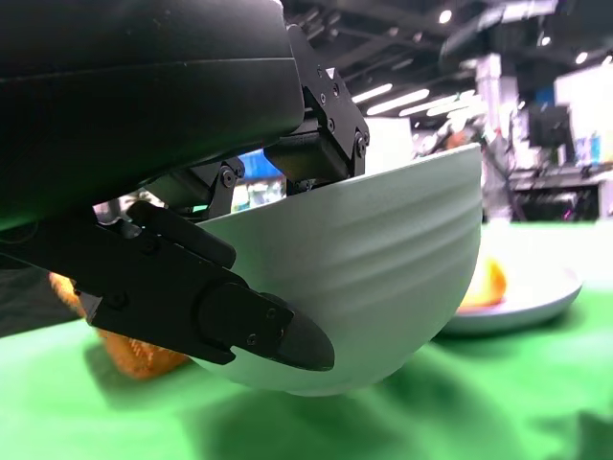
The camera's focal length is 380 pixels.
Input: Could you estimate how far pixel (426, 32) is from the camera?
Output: 522.9 cm
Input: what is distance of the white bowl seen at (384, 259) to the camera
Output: 11.9 cm
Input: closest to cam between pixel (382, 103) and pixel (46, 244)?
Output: pixel (46, 244)
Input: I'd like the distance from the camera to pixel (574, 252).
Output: 46.6 cm
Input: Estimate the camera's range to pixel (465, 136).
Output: 256.5 cm
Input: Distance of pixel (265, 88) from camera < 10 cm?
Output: yes
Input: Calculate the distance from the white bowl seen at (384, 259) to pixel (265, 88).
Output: 6.8 cm
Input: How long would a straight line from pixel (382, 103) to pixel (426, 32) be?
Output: 113.2 cm
